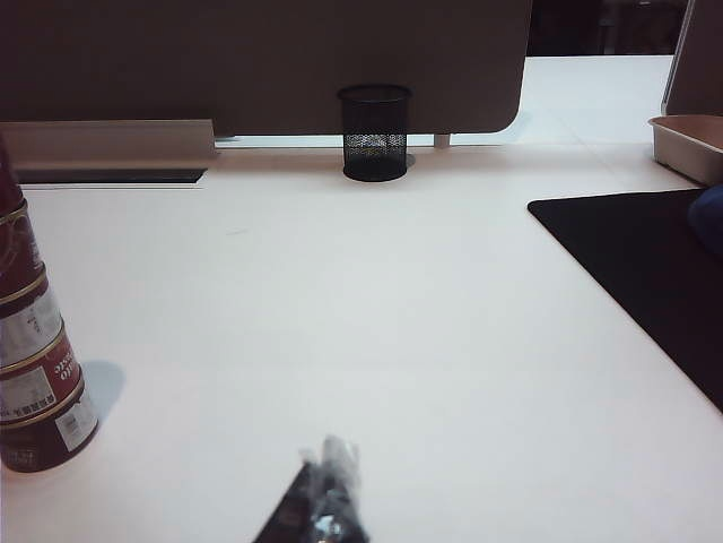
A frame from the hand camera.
distance from fingertips to the can at 36,444? Measure in inches. Round it. 10 in
